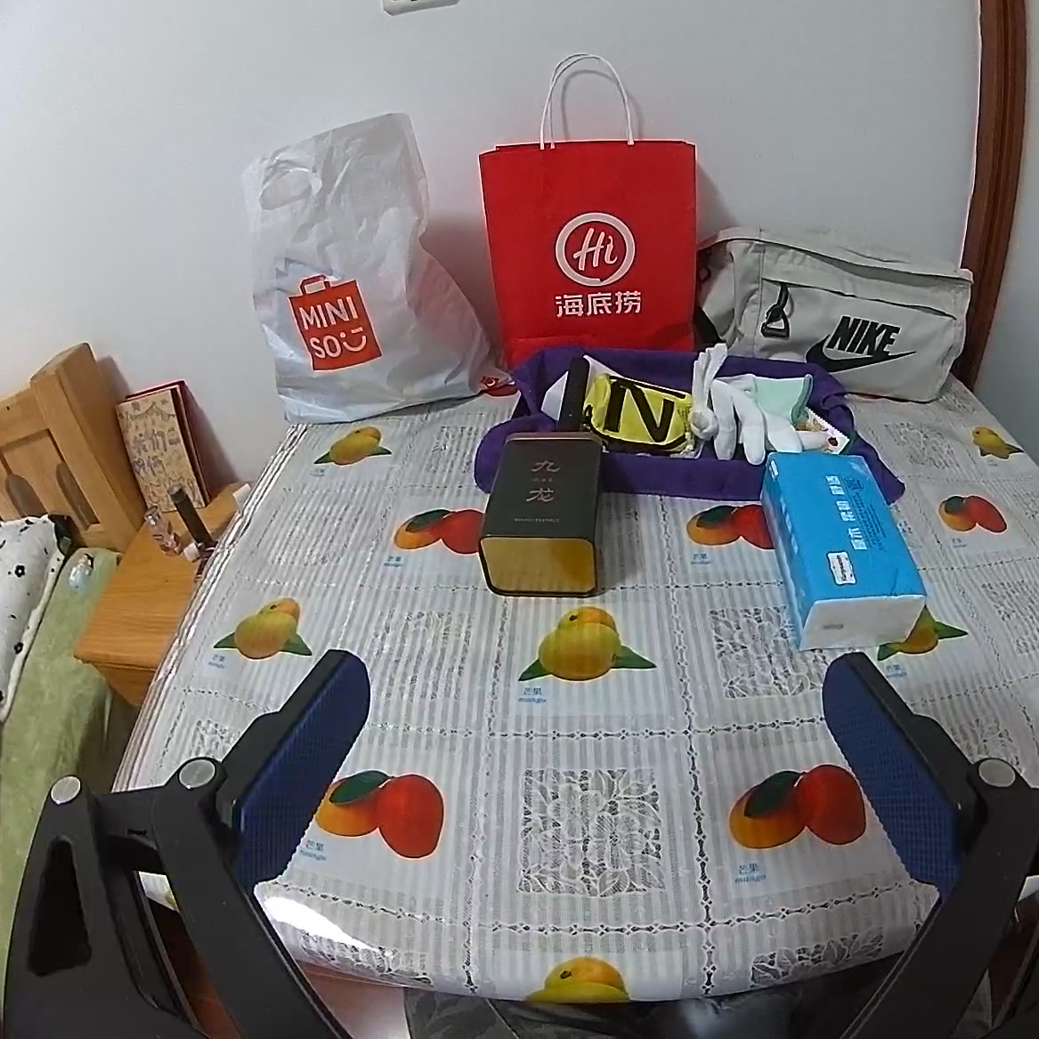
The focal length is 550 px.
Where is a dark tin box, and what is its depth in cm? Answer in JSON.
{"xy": [543, 519], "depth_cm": 36.8}
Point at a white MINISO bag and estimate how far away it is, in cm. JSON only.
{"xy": [338, 283], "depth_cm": 45.5}
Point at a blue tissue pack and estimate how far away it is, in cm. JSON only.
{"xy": [840, 559], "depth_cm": 33.6}
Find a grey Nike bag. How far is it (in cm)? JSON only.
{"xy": [845, 323], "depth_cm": 55.8}
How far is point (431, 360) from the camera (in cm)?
55.2
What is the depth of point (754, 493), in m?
0.465
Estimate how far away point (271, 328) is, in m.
0.508
